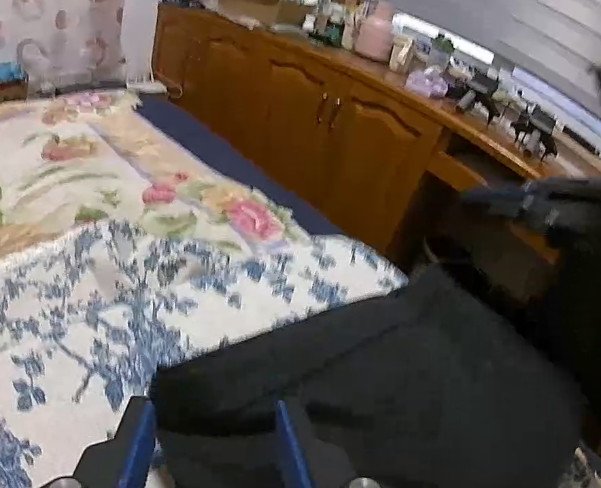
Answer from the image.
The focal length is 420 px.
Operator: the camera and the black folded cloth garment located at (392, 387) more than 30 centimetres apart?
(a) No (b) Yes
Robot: a
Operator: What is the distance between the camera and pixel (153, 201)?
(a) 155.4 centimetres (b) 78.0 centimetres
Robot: b
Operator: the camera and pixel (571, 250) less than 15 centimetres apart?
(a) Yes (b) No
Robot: b
